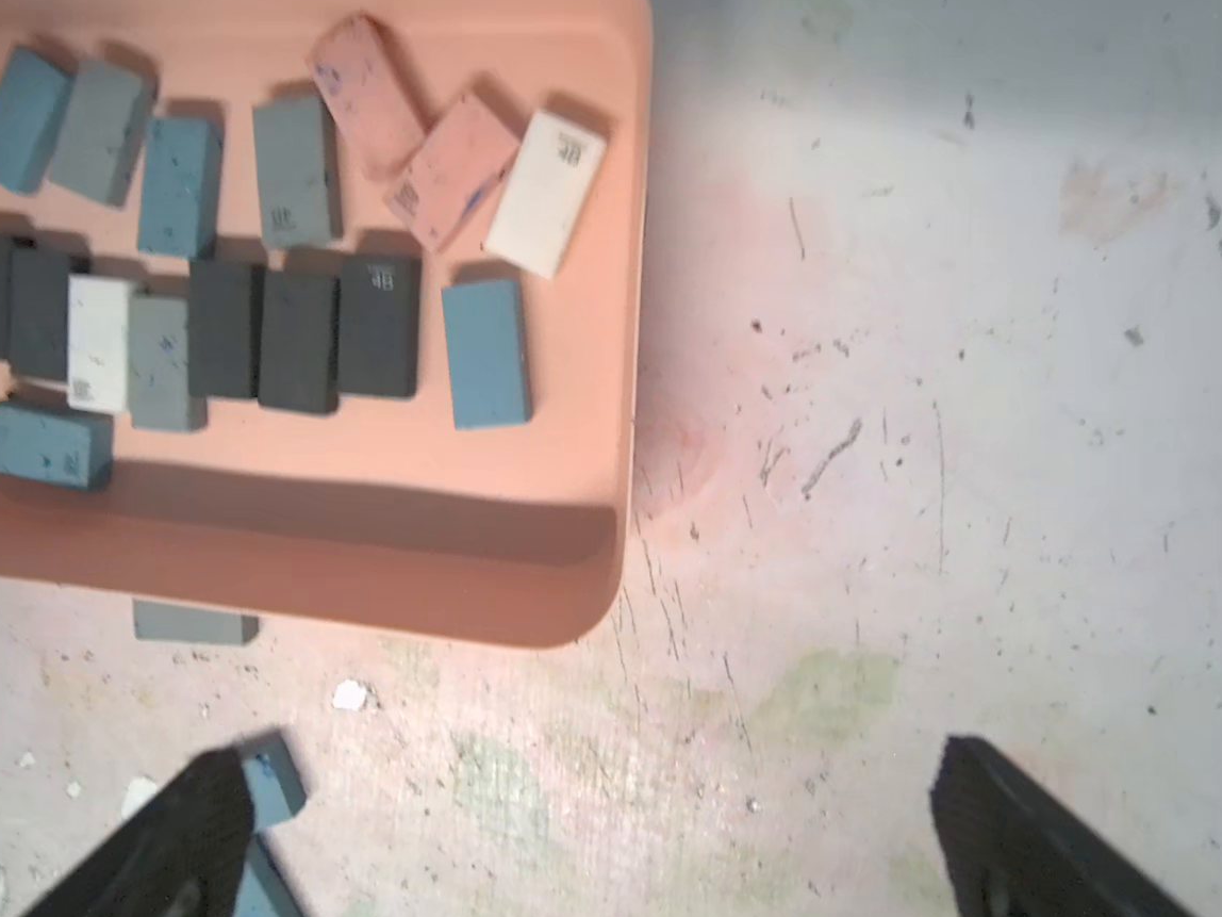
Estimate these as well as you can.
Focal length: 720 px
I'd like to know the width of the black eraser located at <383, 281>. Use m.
0.028
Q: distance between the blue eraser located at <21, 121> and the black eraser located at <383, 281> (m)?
0.150
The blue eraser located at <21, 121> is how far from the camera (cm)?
26.0
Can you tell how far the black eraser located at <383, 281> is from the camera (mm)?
239
